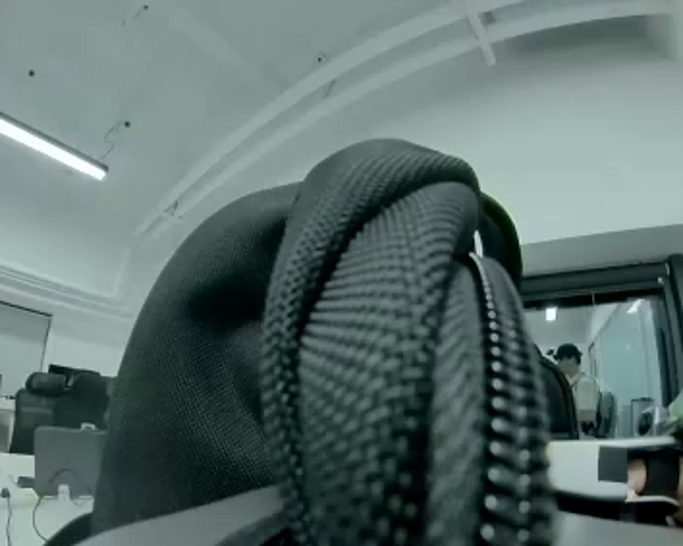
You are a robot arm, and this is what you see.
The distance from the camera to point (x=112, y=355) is 2.82 m.
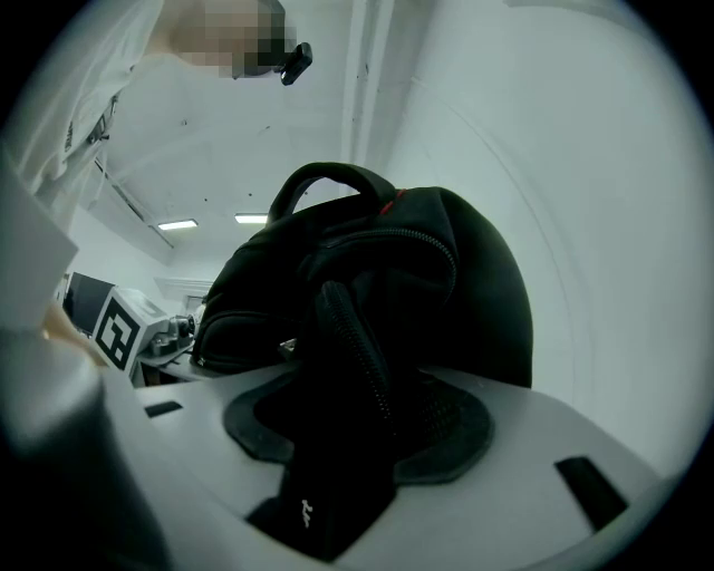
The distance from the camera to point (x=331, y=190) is 2.46 m.
